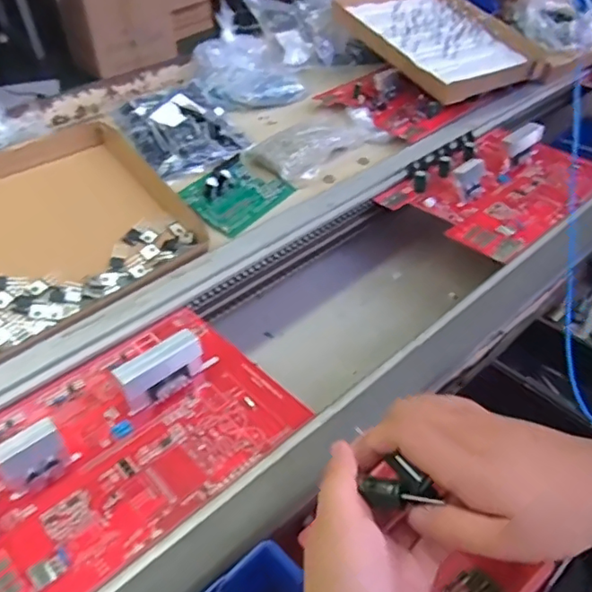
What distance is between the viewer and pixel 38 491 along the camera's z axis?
1.472 feet

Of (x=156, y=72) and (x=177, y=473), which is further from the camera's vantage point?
(x=156, y=72)

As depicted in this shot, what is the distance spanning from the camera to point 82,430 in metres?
0.490

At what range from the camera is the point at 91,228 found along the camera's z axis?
0.746 metres

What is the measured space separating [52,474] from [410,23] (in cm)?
92.1

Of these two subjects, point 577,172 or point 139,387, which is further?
point 577,172

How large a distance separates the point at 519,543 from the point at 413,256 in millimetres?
541

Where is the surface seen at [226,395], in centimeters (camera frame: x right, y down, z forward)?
(-6.3, 8.9, 51.4)

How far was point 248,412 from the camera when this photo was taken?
19.56 inches

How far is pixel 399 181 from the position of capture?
2.533 feet

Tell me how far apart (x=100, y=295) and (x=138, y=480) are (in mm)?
236

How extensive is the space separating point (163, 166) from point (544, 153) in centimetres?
55.1

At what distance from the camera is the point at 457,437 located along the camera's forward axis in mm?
298

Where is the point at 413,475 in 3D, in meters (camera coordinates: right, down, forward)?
(0.062, 0.096, 0.304)

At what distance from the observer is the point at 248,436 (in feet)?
1.572

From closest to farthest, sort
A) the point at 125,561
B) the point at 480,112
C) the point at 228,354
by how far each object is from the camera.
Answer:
1. the point at 125,561
2. the point at 228,354
3. the point at 480,112

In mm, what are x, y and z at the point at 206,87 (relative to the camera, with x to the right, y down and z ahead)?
(-148, -345, 943)

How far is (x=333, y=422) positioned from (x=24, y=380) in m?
0.293

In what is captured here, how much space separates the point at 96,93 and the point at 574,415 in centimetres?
82.6

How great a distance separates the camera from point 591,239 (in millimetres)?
673

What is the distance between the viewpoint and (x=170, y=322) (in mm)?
591

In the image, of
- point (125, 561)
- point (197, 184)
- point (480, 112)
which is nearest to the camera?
point (125, 561)

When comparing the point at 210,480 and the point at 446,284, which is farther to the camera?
the point at 446,284
